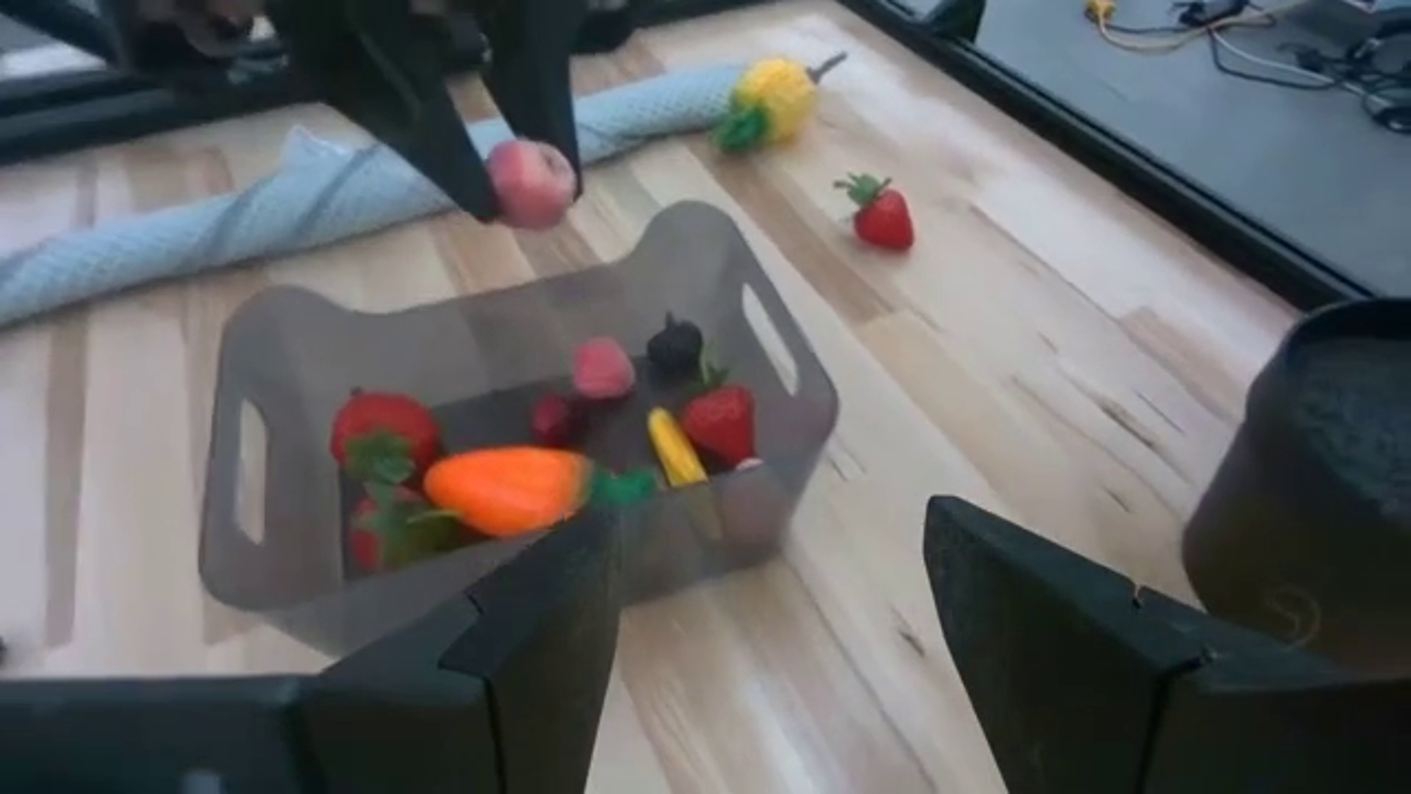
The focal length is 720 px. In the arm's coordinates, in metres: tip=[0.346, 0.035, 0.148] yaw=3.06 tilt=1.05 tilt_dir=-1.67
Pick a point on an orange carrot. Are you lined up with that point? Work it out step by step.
Orange carrot: pixel (512, 488)
Going straight down, the gripper lands at: (729, 773)
Gap right in the picture ≈ -0.079 m
Gap up in the picture ≈ 0.087 m
Picture right, in the arm's axes = (cos(yaw), sin(yaw)) = (cos(3.06), sin(3.06)) = (-0.997, 0.082)
Picture up, in the arm's axes = (-sin(yaw), cos(yaw)) = (-0.082, -0.997)
Move = gap right * picture right + gap up * picture up = -0.079 * (-0.997, 0.082) + 0.087 * (-0.082, -0.997) = (0.072, -0.093) m
New position = tip + move = (0.346, 0.035) + (0.072, -0.093) = (0.418, -0.058) m
Length of the move = sqrt(0.072^2 + (-0.093)^2) = 0.118 m
Lined up (within 0.02 m)? 0.118 >= 0.02, so no
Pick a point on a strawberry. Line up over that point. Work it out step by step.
Strawberry: pixel (885, 230)
Going straight down, the gripper lands at: (729, 773)
Gap right in the picture ≈ 0.092 m
Gap up in the picture ≈ 0.272 m
Picture right, in the arm's axes = (cos(yaw), sin(yaw)) = (cos(3.06), sin(3.06)) = (-0.997, 0.082)
Picture up, in the arm's axes = (-sin(yaw), cos(yaw)) = (-0.082, -0.997)
Move = gap right * picture right + gap up * picture up = 0.092 * (-0.997, 0.082) + 0.272 * (-0.082, -0.997) = (-0.114, -0.264) m
New position = tip + move = (0.346, 0.035) + (-0.114, -0.264) = (0.232, -0.229) m
Length of the move = sqrt((-0.114)^2 + (-0.264)^2) = 0.288 m
Already lined up (within 0.02 m)? 0.288 >= 0.02, so no
